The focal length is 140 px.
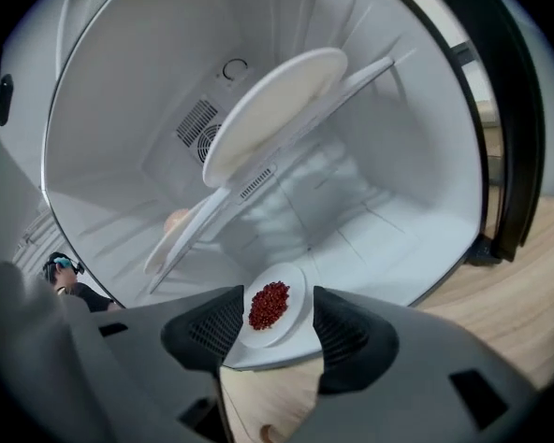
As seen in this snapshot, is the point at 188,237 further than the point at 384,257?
No

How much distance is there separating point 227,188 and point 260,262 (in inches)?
9.69

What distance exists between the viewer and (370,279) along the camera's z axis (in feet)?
0.457

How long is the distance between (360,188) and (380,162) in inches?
3.28

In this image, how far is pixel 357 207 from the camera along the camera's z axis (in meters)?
0.239

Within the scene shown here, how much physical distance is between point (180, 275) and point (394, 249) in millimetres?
320

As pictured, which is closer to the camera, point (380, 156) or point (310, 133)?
point (380, 156)

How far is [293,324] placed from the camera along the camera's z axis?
0.162 metres

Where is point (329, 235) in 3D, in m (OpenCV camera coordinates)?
(0.095, 0.026, 0.245)

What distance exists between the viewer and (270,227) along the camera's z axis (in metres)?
0.281

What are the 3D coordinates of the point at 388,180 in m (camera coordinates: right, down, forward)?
(0.167, -0.060, 0.175)

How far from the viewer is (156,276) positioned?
132 millimetres

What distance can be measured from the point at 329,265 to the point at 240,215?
18.6 centimetres

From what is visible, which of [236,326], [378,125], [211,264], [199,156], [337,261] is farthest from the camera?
[211,264]

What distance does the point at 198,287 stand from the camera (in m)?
0.223

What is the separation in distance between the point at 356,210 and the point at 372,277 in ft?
0.438

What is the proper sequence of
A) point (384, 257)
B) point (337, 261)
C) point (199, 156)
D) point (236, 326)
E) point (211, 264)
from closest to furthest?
point (236, 326), point (384, 257), point (337, 261), point (199, 156), point (211, 264)

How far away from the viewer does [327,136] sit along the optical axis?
21.4 centimetres

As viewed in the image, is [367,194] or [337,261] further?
[367,194]

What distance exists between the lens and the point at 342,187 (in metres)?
0.250

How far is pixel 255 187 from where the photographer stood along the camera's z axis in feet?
0.838

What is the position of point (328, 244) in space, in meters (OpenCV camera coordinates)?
(0.088, 0.040, 0.235)

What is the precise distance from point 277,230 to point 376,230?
0.578ft
